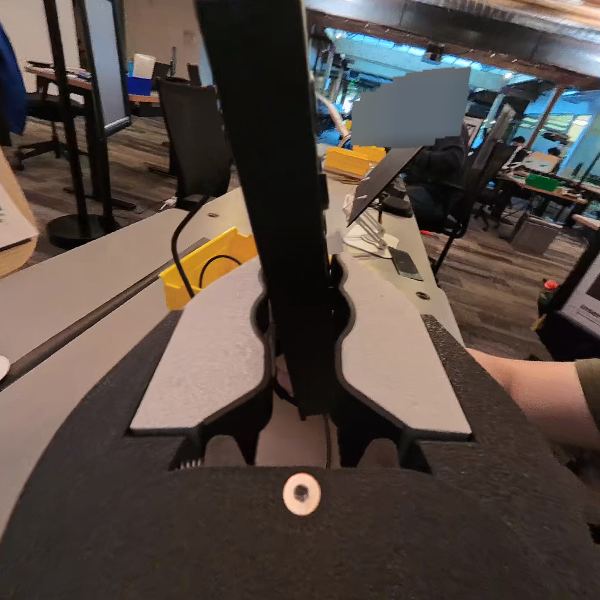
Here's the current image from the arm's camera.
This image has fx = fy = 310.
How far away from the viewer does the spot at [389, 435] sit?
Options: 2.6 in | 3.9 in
2.6 in
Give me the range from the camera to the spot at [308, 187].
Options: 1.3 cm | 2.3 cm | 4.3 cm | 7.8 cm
7.8 cm
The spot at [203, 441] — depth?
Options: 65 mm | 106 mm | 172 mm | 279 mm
65 mm
